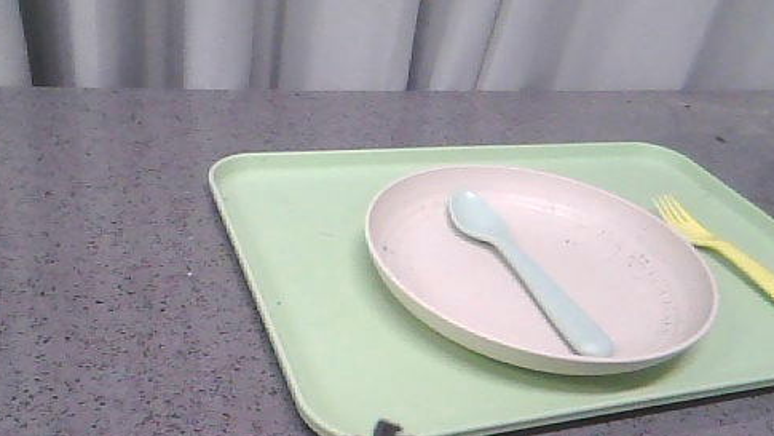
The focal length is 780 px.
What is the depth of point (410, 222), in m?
0.48
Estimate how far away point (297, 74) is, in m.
0.67
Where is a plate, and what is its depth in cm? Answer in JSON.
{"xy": [637, 278], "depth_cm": 47.0}
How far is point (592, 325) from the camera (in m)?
0.41
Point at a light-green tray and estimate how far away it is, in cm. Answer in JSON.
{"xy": [359, 363], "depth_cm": 38.2}
